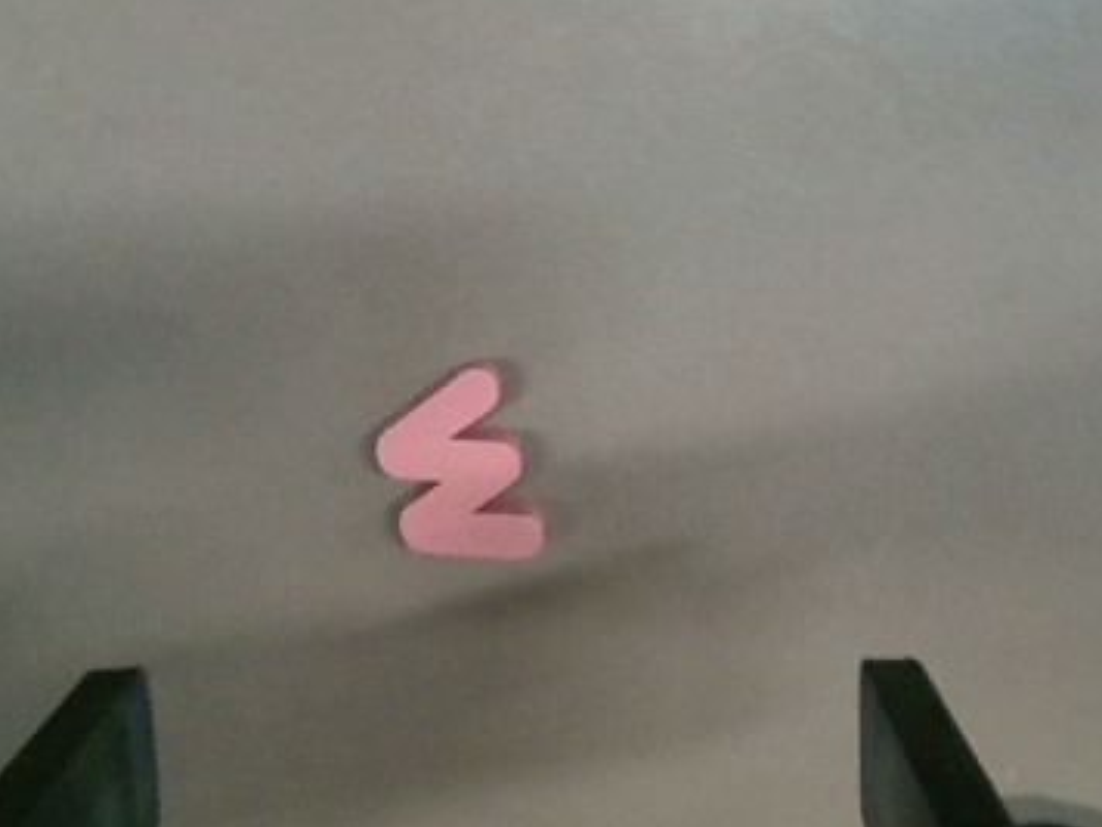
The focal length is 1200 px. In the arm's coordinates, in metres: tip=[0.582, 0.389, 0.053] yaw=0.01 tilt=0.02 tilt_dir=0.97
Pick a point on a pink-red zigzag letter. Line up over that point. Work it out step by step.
Pink-red zigzag letter: at (462, 469)
Where the gripper would land: (522, 549)
Gap right in the image ≈ -0.010 m
Gap up in the image ≈ 0.015 m
Image right, in the arm's axes = (cos(yaw), sin(yaw)) = (cos(0.01), sin(0.01)) = (1.000, 0.010)
Image up, in the arm's axes = (-sin(yaw), cos(yaw)) = (-0.010, 1.000)
Move = gap right × image right + gap up × image up = -0.010 × (1.000, 0.010) + 0.015 × (-0.010, 1.000) = (-0.010, 0.015) m
New position = tip + move = (0.582, 0.389) + (-0.010, 0.015) = (0.572, 0.404) m
Length of the move = √((-0.010)² + 0.015²) = 0.018 m
Already lined up (within 0.02 m)? 0.018 < 0.02, so yes
